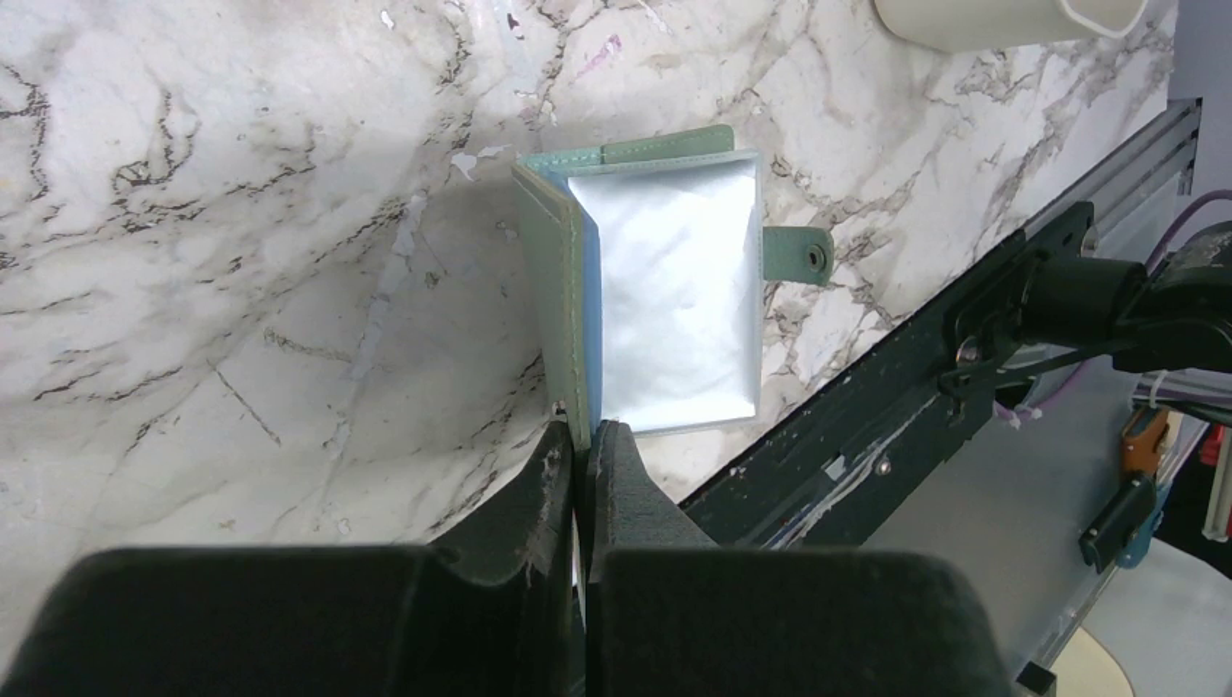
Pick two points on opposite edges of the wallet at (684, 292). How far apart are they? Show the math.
Actual size ≈ 9.6 cm
Edges: (658, 137), (708, 426)
Size in pixels = √((708 − 658)² + (426 − 137)²) = 293 px
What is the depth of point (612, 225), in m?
0.18
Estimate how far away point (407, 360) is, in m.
0.20
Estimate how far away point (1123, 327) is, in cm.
37.7
